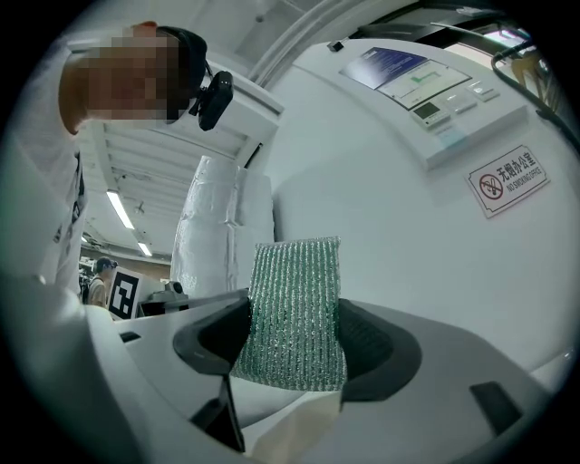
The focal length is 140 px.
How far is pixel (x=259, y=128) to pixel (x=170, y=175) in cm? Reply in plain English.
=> Just about 148.6cm.
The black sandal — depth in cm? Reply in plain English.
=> I can't find the black sandal in this picture.
